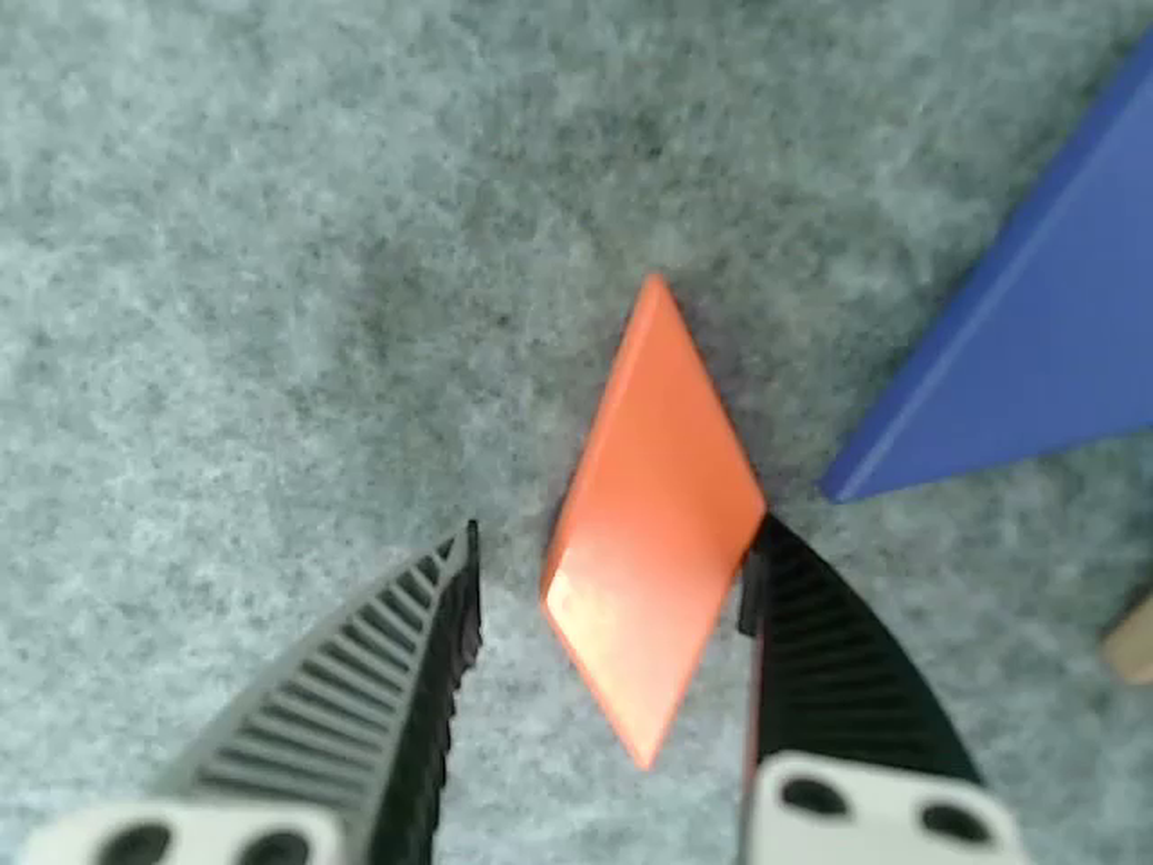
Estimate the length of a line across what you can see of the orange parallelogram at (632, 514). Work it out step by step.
Actual size: about 2.4 cm
Opposite edges: (568, 492), (743, 554)
Size in pixels = sqrt((743 - 568)^2 + (554 - 492)^2) = 186 px
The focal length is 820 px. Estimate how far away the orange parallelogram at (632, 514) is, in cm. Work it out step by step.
Depth = focal length * actual size / size in pixels = 820 * 2.4 / 186 = 10.6 cm
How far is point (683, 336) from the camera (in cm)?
9.7
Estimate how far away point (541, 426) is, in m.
0.106
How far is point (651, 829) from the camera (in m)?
0.130
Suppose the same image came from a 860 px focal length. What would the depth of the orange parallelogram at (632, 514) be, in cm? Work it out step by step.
Depth = focal length * actual size / size in pixels = 860 * 2.4 / 186 = 11.1 cm
